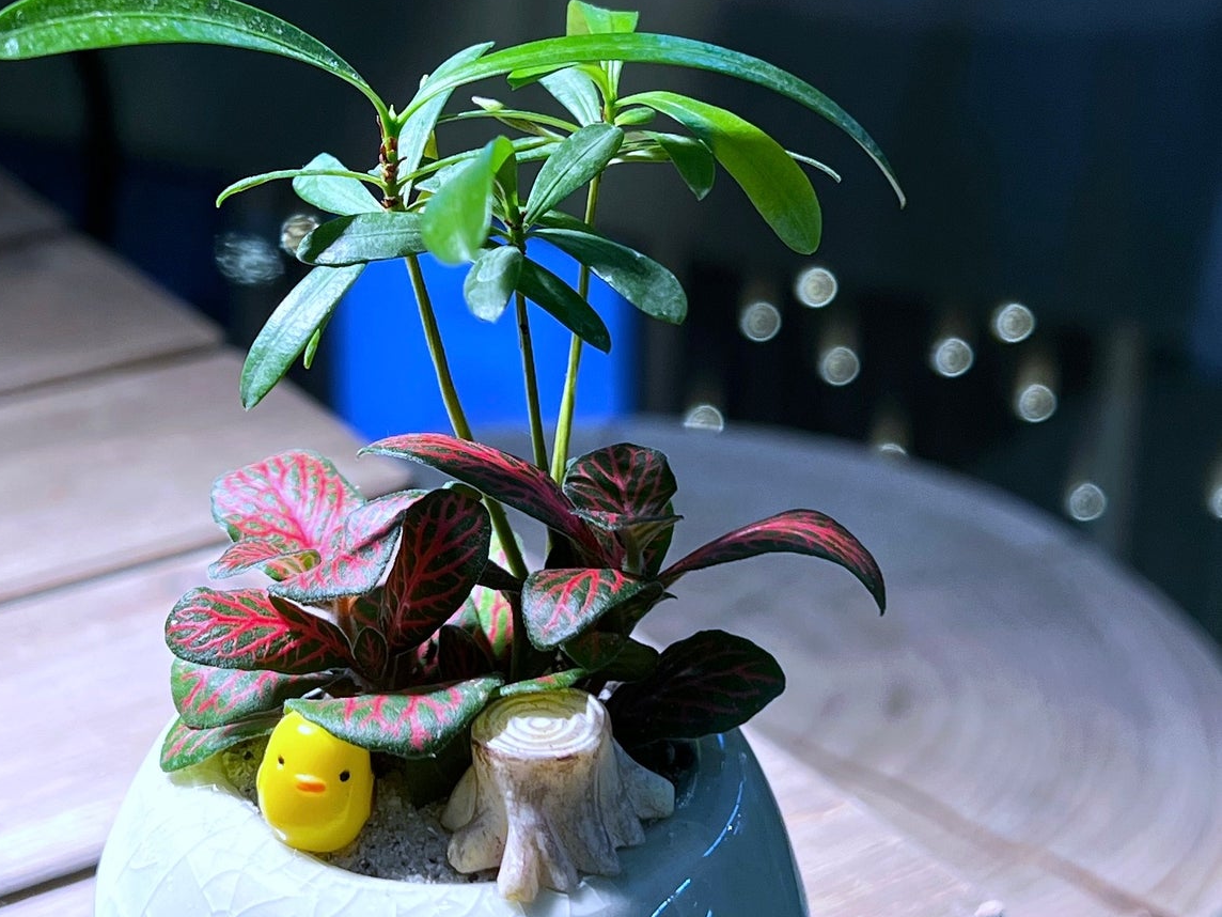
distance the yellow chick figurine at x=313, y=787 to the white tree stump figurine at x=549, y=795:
0.035 meters
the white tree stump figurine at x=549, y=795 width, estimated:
0.029 meters
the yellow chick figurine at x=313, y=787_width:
0.017 meters
